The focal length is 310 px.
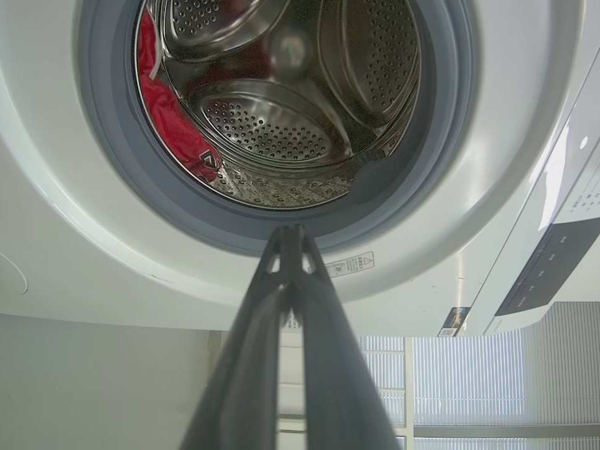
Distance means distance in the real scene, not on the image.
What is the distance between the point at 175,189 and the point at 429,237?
0.986 ft

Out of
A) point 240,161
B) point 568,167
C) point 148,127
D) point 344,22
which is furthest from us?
point 240,161

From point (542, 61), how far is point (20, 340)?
85.2 cm

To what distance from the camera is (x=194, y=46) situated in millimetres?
601

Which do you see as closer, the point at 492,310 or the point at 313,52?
the point at 492,310

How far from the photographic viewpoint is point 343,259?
382mm

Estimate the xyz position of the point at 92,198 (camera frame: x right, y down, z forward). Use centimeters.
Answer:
(-23.7, -3.0, 34.4)

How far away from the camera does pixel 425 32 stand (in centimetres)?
23.5

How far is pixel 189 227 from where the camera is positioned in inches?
14.23

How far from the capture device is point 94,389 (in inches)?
29.46

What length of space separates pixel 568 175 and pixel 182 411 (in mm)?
1470

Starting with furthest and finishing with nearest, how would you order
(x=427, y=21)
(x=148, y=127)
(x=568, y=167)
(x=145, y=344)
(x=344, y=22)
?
1. (x=145, y=344)
2. (x=344, y=22)
3. (x=148, y=127)
4. (x=568, y=167)
5. (x=427, y=21)

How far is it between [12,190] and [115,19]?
22.1cm

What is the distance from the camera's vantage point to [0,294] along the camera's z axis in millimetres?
433

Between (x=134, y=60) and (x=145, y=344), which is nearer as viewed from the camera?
(x=134, y=60)

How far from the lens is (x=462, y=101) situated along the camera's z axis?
0.26 meters

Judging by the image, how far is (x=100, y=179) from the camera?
0.33m

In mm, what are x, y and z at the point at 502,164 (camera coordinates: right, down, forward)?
(194, -58, 293)

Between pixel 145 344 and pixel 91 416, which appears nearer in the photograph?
pixel 91 416

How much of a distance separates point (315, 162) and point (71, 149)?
20.96 inches

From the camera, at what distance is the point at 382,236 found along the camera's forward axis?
358 mm

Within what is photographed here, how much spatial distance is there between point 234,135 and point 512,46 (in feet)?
1.93

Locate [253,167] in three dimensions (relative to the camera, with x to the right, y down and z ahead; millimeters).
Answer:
(-114, -140, 741)
